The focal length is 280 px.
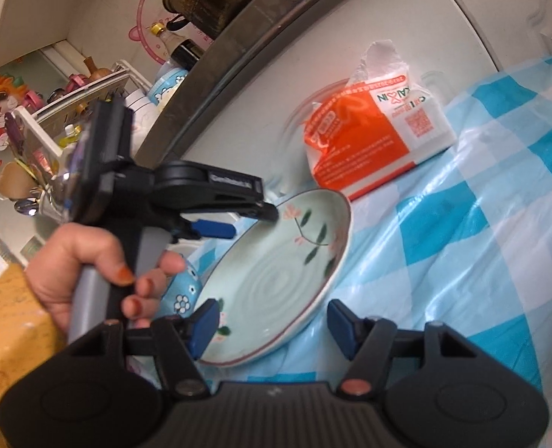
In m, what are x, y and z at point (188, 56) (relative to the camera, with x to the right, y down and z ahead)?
(-0.179, -0.349, 0.488)

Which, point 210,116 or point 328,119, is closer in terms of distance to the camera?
point 328,119

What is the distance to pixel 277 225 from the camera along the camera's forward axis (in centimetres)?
25.5

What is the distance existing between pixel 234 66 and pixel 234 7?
0.199m

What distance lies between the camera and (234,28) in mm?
217

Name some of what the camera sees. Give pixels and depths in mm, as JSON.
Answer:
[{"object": "dark metal pot", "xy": [208, 0], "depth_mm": 332}, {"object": "orange-and-white tissue pack", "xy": [373, 135], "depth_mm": 190}, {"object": "white rack", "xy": [67, 105], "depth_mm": 486}, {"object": "blue-and-white checked plastic tablecloth", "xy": [483, 238], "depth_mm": 113}]

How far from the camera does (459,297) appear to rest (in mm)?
104

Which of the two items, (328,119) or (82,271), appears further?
(328,119)

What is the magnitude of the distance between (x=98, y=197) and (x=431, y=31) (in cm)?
30.6

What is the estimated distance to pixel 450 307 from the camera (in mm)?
104

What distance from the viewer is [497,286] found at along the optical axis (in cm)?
9.1

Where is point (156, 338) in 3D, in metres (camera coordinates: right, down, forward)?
(-0.037, 0.035, 0.076)

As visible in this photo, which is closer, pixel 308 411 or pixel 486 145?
pixel 308 411

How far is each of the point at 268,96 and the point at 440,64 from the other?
0.181 metres

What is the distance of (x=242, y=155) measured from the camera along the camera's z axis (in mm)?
337

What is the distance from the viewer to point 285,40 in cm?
23.0

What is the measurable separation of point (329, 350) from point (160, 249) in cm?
15.0

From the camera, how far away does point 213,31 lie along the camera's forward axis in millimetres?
394
